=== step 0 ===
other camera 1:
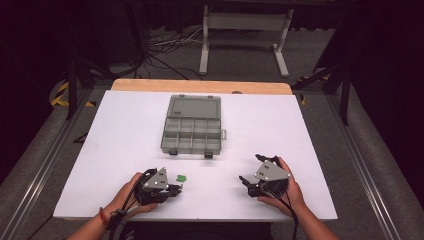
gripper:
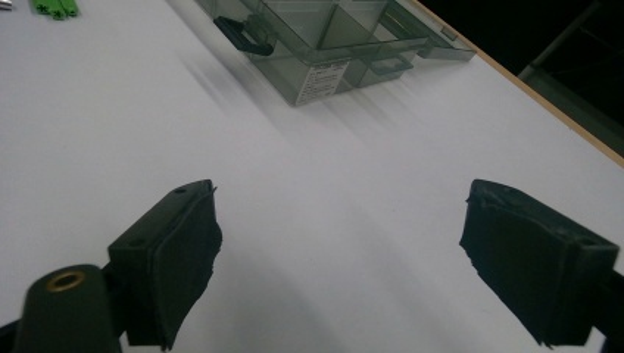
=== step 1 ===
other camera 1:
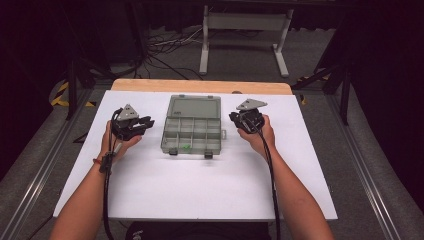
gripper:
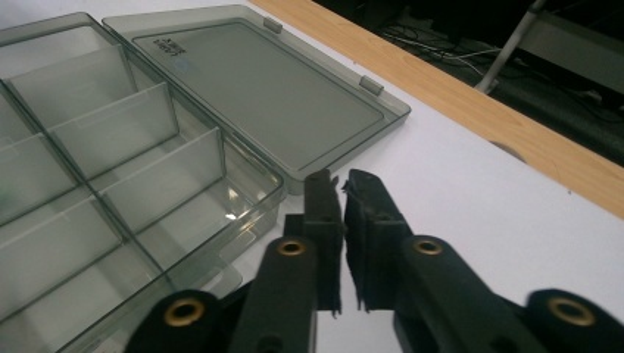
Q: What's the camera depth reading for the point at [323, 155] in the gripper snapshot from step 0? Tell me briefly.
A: Depth: 18.6 cm.
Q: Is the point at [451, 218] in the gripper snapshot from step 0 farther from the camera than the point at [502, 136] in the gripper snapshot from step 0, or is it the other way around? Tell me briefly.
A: The point at [502, 136] in the gripper snapshot from step 0 lies farther out.
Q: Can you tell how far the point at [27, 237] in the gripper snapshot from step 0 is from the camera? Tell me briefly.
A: About 10.9 cm.
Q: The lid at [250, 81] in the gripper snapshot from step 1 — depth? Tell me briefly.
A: 25.9 cm, roughly.
